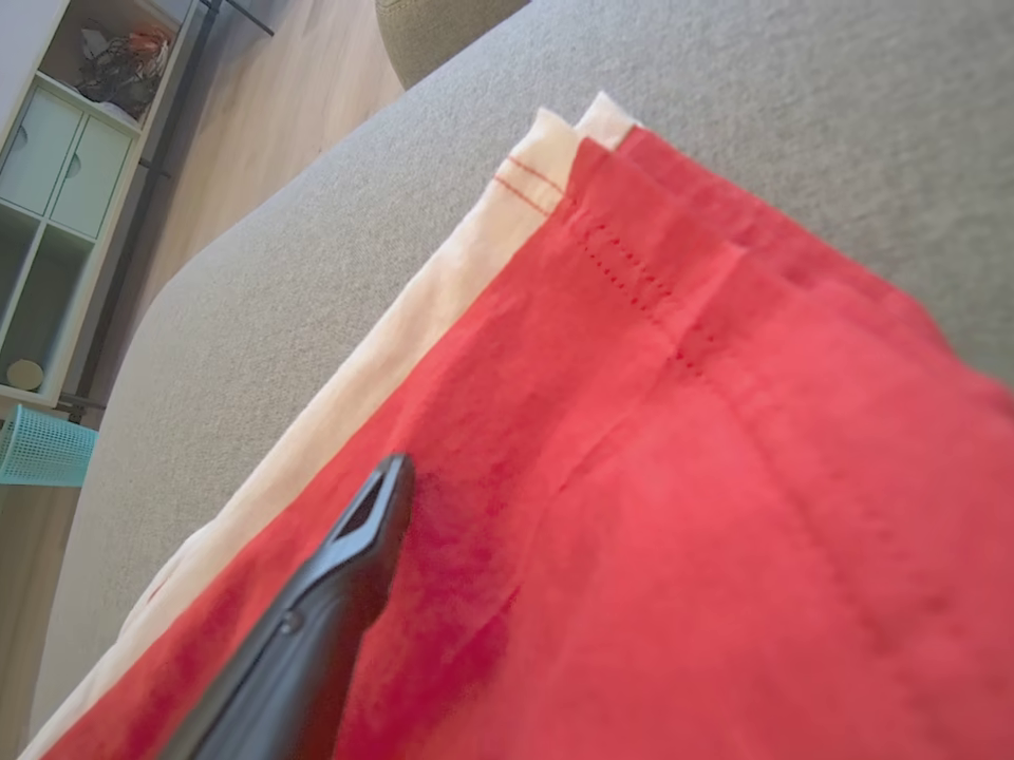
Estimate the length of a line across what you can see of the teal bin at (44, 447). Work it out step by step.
Physical size: about 21.4 cm
Edges: (33, 485), (53, 417)
Apparent size = sqrt((53 - 33)^2 + (485 - 417)^2) = 71 px
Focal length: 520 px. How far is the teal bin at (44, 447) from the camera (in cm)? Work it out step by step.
Distance from the camera = focal length * physical size / apparent size = 520 * 21.4 / 71 = 156.7 cm
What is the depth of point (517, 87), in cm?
17.6
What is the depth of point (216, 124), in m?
1.889
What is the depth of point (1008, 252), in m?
0.075
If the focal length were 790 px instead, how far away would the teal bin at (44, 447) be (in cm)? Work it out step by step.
Distance from the camera = focal length * physical size / apparent size = 790 * 21.4 / 71 = 238.1 cm
